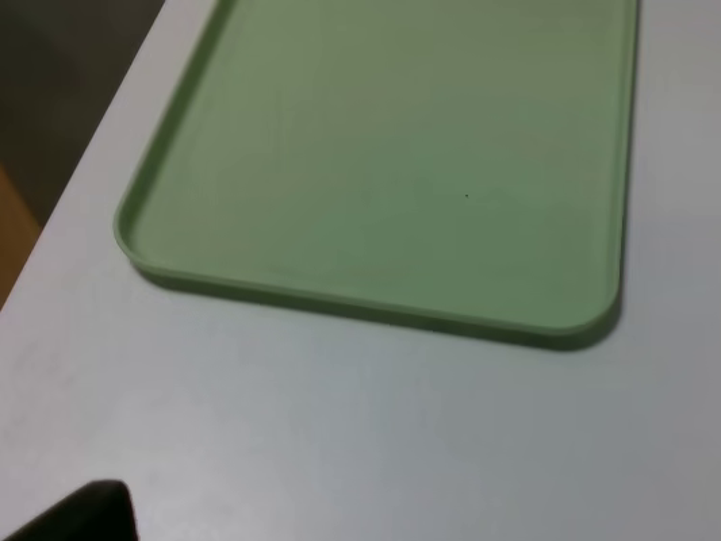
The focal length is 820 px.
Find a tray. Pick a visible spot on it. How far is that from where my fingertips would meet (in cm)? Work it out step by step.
Where the fingertips would meet: pixel (462, 529), depth ≈ 12.4 cm
Tray: pixel (406, 162), depth ≈ 45.3 cm
Ahead = object depth - fingertip depth = 45.3 - 12.4 = 32.9 cm
Right of the fingertips ≈ -2.2 cm
Down from the fingertips ≈ -12.2 cm
Straight-line distance = √(ahead² + right² + down²) = √(32.9² + (-2.2)² + (-12.2)²) = 35.2 cm
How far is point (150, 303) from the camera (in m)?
0.412
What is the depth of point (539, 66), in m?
0.493
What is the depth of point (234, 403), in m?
0.381
